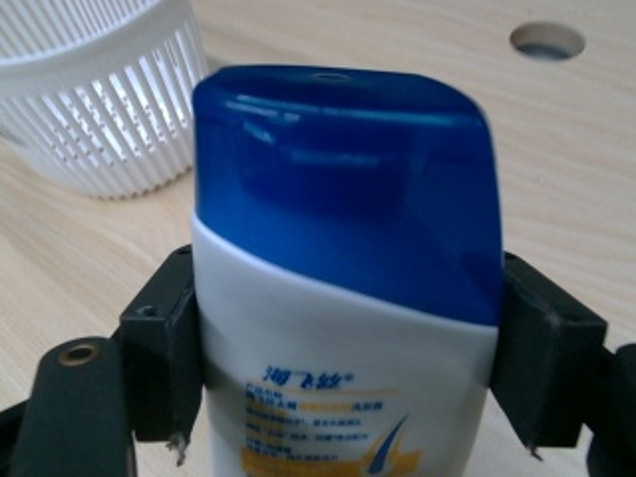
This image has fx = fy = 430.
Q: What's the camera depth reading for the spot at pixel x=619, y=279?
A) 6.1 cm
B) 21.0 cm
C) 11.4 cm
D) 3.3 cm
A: B
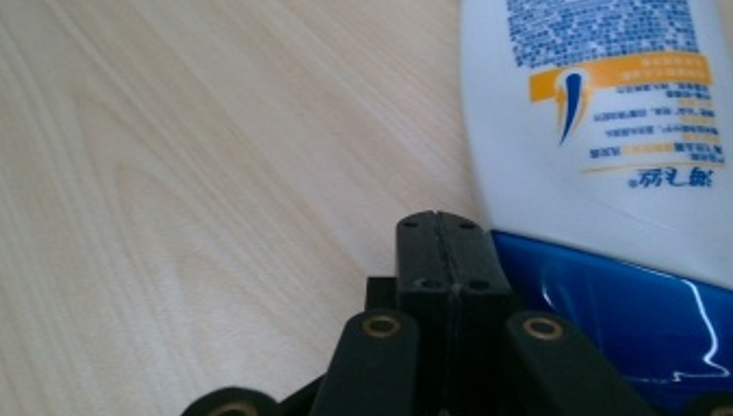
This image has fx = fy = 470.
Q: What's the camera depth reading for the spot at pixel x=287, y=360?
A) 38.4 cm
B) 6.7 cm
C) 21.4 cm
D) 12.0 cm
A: D
